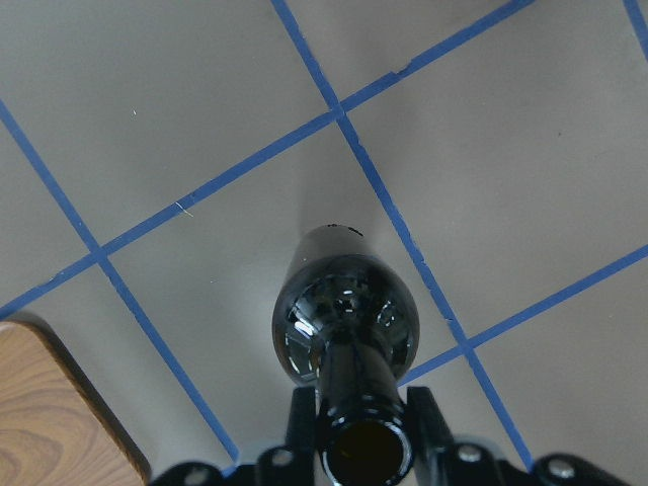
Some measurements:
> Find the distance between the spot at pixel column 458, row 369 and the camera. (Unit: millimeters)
436 millimetres
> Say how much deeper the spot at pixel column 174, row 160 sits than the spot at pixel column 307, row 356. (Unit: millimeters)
190 millimetres
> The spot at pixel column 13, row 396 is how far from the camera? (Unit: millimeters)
439 millimetres
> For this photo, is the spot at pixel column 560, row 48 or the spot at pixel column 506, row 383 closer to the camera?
The spot at pixel column 560, row 48
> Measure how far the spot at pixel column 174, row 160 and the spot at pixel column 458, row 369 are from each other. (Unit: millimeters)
314 millimetres
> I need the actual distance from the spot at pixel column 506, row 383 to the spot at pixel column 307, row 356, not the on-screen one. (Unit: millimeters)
301 millimetres
